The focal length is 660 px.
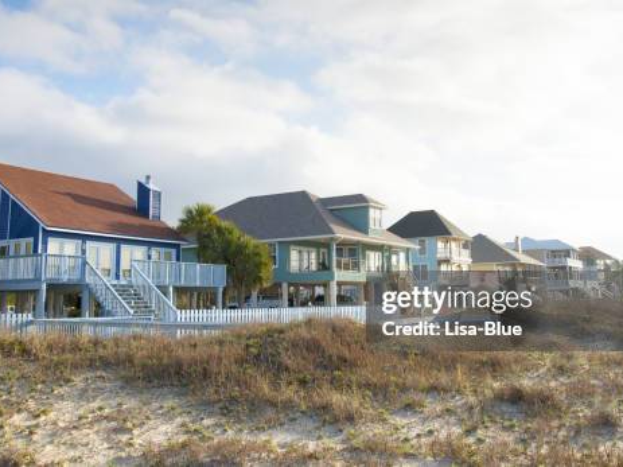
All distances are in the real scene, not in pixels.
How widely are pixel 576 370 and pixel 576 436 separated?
459 cm

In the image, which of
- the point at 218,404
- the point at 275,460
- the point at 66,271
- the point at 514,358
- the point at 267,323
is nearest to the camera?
the point at 275,460

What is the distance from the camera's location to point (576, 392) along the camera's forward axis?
13.3 meters

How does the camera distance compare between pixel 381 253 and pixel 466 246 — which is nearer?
pixel 381 253

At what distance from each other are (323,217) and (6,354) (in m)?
28.4

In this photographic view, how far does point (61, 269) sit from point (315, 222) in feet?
59.9

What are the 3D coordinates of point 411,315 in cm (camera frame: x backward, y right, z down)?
(-2818, 420, 347)

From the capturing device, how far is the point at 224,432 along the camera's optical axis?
37.1 ft

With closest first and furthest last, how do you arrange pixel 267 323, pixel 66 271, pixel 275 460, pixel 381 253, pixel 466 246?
pixel 275 460, pixel 267 323, pixel 66 271, pixel 381 253, pixel 466 246

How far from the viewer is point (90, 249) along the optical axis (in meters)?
30.6

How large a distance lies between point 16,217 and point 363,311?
16250 mm

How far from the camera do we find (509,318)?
92.4 ft

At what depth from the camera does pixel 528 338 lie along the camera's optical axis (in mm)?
23910

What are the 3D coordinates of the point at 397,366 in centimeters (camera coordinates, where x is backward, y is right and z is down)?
(-1422, 183, 284)

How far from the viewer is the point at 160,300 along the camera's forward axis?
84.8 ft

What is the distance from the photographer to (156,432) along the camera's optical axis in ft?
37.3

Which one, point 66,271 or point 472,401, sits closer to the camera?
point 472,401

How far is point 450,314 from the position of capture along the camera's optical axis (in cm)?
2833

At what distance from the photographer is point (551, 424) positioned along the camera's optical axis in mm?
11603

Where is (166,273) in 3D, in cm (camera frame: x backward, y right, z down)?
(-3064, -675, 188)

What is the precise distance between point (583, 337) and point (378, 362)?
1549 centimetres

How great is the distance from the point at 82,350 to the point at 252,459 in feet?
23.5

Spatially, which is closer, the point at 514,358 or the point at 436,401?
the point at 436,401
